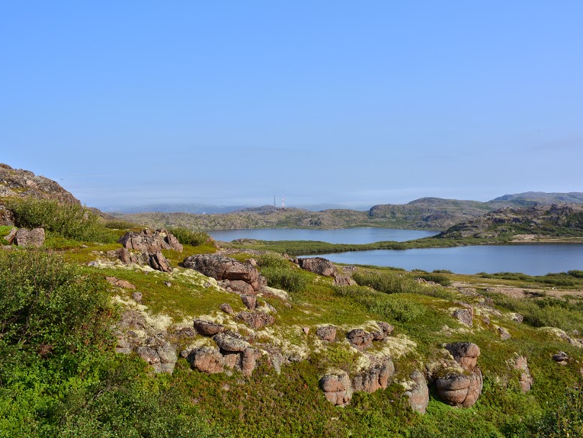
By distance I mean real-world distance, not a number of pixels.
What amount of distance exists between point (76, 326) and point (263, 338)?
35.2ft

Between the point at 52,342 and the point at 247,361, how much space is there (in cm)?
987

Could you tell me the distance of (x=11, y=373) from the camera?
14.2 m

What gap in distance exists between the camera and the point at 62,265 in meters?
18.1

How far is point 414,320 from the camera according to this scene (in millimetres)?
31791

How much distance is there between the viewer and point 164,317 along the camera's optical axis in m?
21.1

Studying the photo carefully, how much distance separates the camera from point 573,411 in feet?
50.4

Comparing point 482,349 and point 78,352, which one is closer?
point 78,352

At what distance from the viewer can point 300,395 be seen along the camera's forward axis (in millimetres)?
20157

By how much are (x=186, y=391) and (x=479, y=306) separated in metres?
42.2

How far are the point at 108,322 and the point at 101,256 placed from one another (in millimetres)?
12736

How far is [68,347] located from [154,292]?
7.06m

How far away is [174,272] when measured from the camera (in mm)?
28973

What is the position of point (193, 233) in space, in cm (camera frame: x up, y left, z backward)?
(-199, 1278, -4596)

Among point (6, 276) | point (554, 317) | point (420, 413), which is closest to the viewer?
point (6, 276)

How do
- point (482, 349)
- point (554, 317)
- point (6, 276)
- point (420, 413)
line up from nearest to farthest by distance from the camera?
point (6, 276), point (420, 413), point (482, 349), point (554, 317)

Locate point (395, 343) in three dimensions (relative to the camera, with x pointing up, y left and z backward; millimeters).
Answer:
(-9326, -7722, -26458)

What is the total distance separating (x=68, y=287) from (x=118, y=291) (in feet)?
16.0

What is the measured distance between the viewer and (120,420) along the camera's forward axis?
13260mm

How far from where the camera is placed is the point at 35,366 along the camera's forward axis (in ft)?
49.9

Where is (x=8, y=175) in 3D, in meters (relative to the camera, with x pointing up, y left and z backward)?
(6.07, 40.28, -49.51)

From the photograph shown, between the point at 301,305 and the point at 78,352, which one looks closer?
the point at 78,352

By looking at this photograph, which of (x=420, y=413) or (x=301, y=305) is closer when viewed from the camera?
(x=420, y=413)
